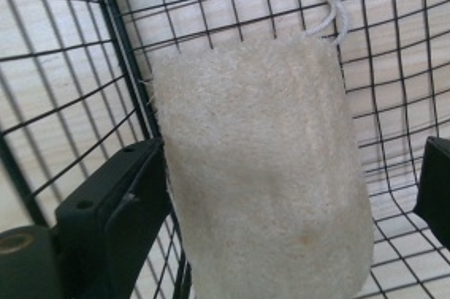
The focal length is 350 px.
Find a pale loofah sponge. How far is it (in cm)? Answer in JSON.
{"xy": [273, 203], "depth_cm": 9.0}
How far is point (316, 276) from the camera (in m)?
0.09
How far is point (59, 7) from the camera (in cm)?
13.1
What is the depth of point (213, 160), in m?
0.09
